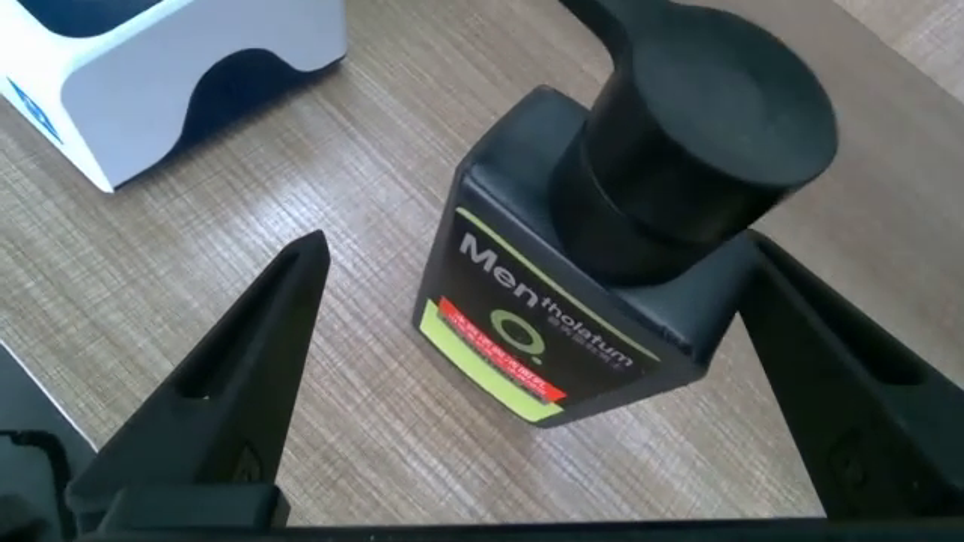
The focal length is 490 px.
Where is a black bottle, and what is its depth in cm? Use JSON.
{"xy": [527, 324], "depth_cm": 12.1}
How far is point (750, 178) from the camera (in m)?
0.064
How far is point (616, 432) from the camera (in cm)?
19.0
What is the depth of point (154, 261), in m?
0.172
